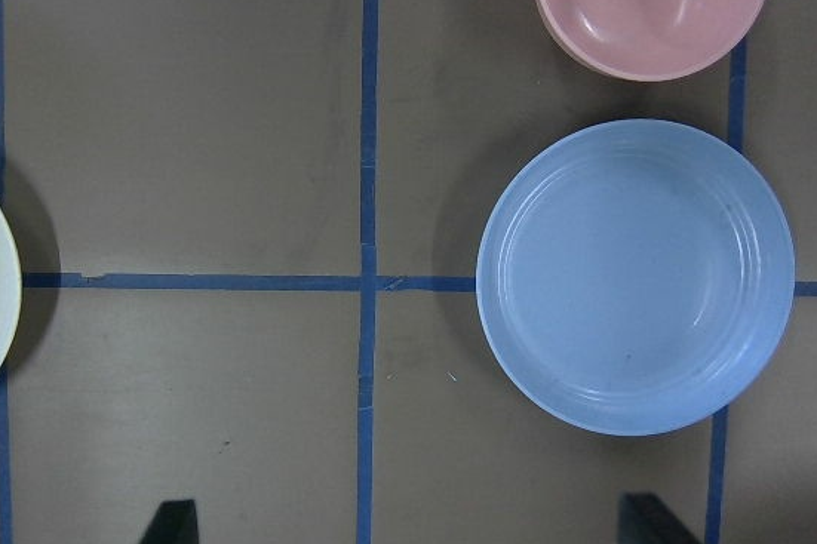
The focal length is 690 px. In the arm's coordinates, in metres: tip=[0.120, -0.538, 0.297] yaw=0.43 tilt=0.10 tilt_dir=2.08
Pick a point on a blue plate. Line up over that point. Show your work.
Blue plate: at (635, 274)
Spot straight below the gripper: (376, 345)
Error right in the image ≈ 0.172 m
Error up in the image ≈ 0.043 m
Image right, in the arm's axes = (cos(yaw), sin(yaw)) = (cos(0.43), sin(0.43)) = (0.909, 0.417)
Image up, in the arm's axes = (-sin(yaw), cos(yaw)) = (-0.417, 0.909)
Move = error right × image right + error up × image up = 0.172 × (0.909, 0.417) + 0.043 × (-0.417, 0.909) = (0.138, 0.111) m
New position = tip + move = (0.120, -0.538) + (0.138, 0.111) = (0.258, -0.427) m
Distance to move = √(0.138² + 0.111²) = 0.177 m
Lined up before the move (within 0.02 m)? 0.177 ≥ 0.02, so no
